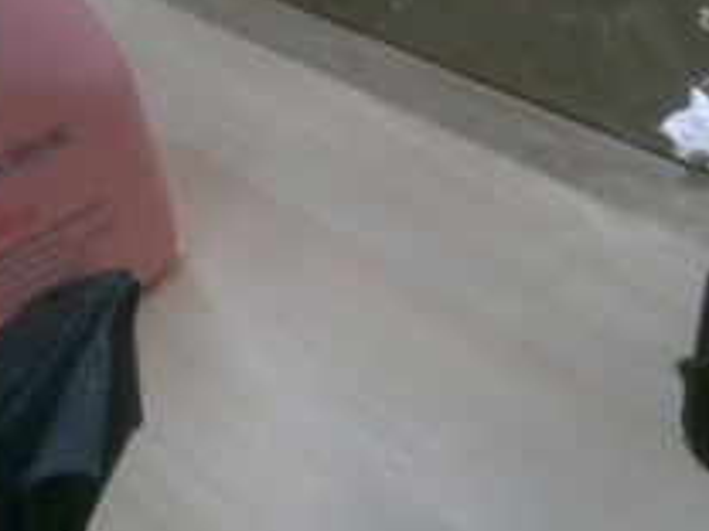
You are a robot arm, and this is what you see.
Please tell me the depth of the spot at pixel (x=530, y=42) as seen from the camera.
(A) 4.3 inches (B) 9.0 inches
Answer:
B
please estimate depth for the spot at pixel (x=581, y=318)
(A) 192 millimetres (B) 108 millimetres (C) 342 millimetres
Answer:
A
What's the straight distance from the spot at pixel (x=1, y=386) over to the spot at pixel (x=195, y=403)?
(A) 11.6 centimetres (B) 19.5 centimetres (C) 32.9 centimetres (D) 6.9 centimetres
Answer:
A
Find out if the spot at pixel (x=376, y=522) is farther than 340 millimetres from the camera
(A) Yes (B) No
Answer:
B
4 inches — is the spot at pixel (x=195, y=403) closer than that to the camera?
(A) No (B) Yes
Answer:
A
